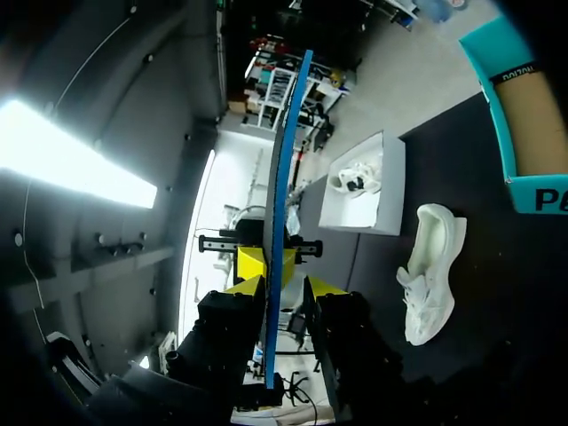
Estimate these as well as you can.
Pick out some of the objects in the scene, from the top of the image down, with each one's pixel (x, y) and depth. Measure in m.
brown cardboard box: [235, 106]; 4.343 m
white shoe: [358, 178]; 0.608 m
white open box: [381, 213]; 0.430 m
white shoe: [429, 300]; 0.222 m

